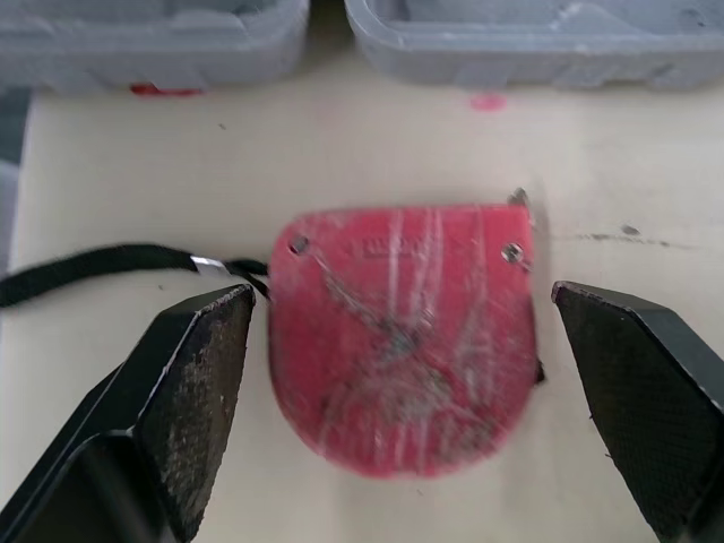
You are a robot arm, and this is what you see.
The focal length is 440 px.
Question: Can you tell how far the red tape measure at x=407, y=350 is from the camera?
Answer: 8.9 cm

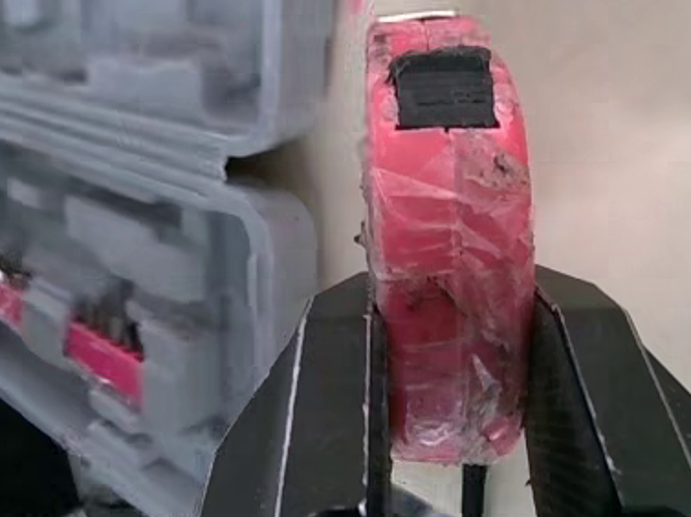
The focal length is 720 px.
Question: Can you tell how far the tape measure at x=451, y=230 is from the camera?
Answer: 7.6 cm

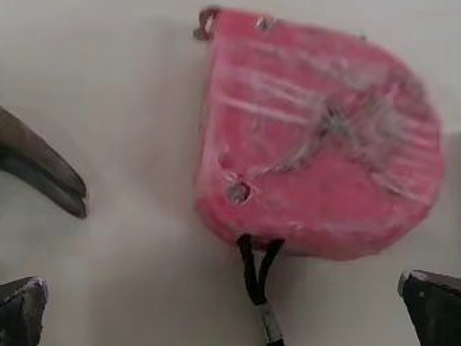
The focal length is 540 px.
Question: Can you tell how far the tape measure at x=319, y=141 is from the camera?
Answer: 12.1 cm

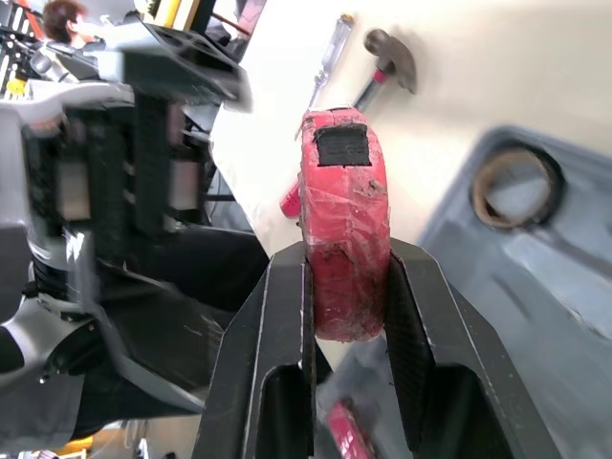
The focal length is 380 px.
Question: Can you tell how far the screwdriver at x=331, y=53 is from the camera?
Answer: 36.6 cm

